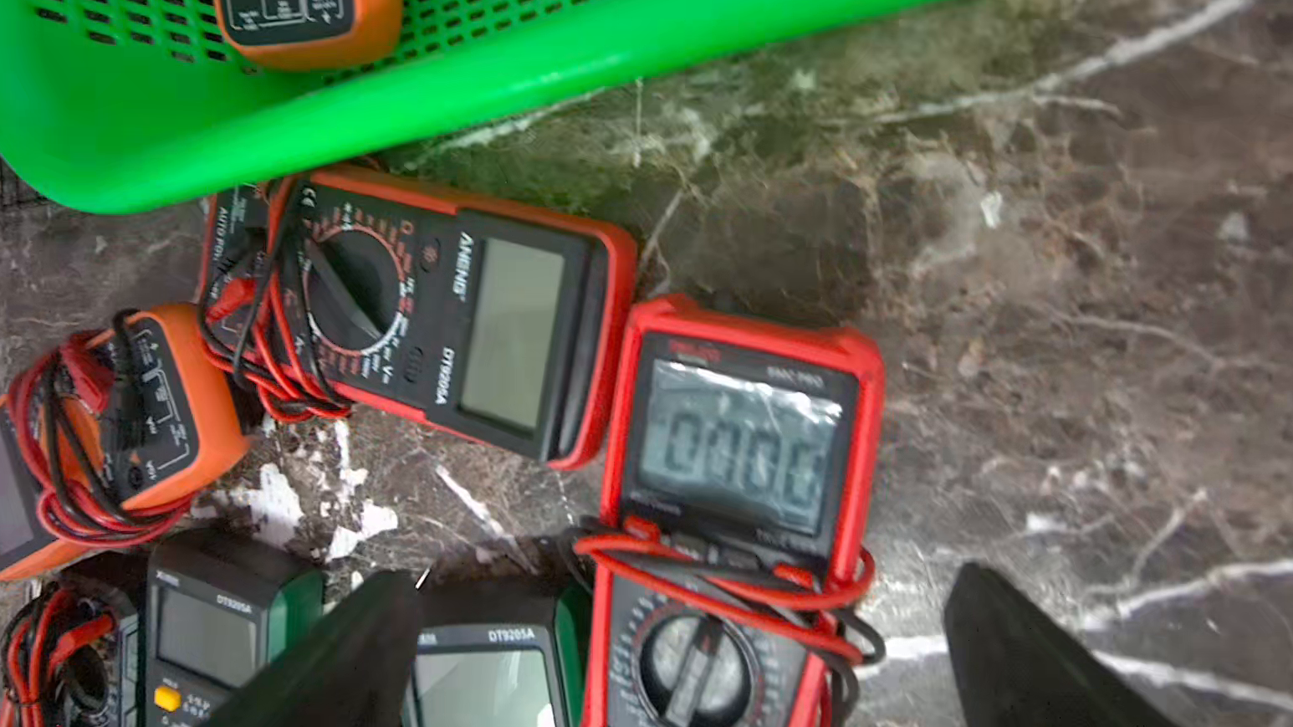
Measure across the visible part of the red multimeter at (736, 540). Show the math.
True size ≈ 7.6 cm
Endpoints: (601, 537), (861, 543)
Size in the image = √((861 - 601)² + (543 - 537)²) = 260 px
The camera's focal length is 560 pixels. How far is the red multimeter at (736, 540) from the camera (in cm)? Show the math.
Distance from the camera = focal length · true size / size in the image = 560 · 7.6 / 260 = 16.4 cm
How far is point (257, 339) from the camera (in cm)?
22.8
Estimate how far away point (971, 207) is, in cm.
19.3
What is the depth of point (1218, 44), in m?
0.173
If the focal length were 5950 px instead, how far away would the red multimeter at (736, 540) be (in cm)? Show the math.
Distance from the camera = focal length · true size / size in the image = 5950 · 7.6 / 260 = 173.9 cm
